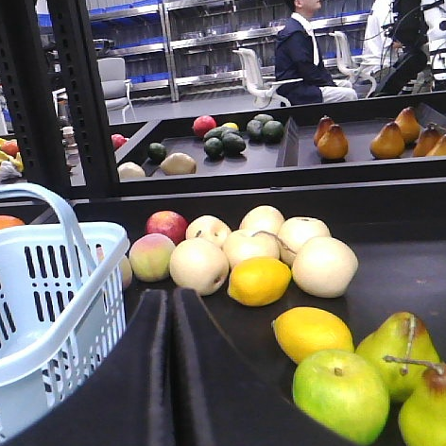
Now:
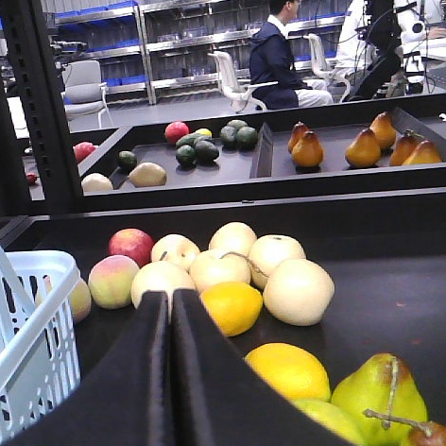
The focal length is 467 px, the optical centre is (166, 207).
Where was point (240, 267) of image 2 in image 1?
[270, 244]
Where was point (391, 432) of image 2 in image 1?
[408, 378]
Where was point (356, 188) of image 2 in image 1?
[380, 177]
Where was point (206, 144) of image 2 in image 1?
[233, 136]
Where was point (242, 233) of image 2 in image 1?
[271, 215]
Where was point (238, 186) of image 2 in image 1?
[266, 174]
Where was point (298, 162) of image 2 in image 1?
[323, 154]
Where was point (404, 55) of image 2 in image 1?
[431, 52]
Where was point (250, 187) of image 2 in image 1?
[278, 175]
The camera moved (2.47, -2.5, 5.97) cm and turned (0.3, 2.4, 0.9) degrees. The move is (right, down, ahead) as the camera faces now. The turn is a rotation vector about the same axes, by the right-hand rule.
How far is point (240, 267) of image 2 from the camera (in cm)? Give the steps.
In image 1: (270, 244)
Lens distortion: small
Corrected for the turn = (270, 244) rotated by (-0.3, -2.4, -0.9) degrees = (250, 245)
Shift in y = 245 - 267 = -22 px
Pixels from centre = 245 - 207 = 38 px
Depth = (focal length * move down - pixels from centre * move ahead) / shift = (467 * (-2.5) - 38 * 5.97) / (-22) = (-1167.5 - 226.86) / (-22) = -1394.36 / (-22) = 63.4 cm
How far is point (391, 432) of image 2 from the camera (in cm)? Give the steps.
In image 1: (408, 378)
Lens distortion: small
Corrected for the turn = (408, 378) rotated by (-0.3, -2.4, -0.9) degrees = (387, 374)
Shift in y = 374 - 432 = -58 px
Pixels from centre = 374 - 207 = 167 px
Depth = (focal length * move down - pixels from centre * move ahead) / shift = (467 * (-2.5) - 167 * 5.97) / (-58) = (-1167.5 - 996.99) / (-58) = -2164.49 / (-58) = 37.3 cm
